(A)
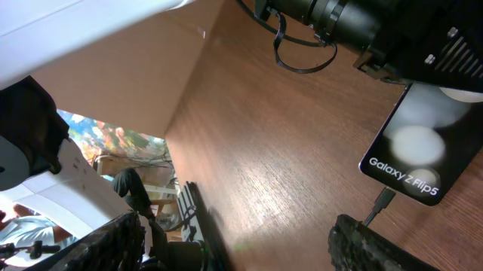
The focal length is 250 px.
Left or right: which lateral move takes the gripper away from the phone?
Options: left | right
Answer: left
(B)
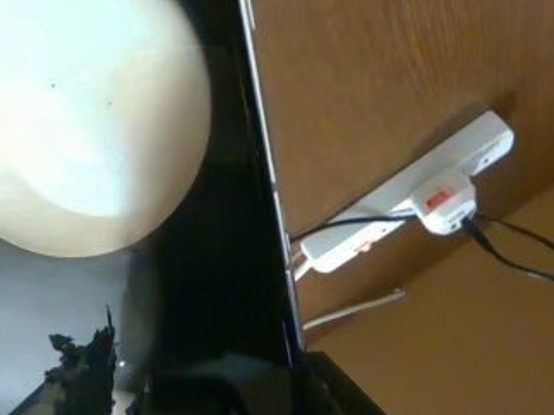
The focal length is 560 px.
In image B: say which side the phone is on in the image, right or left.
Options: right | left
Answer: left
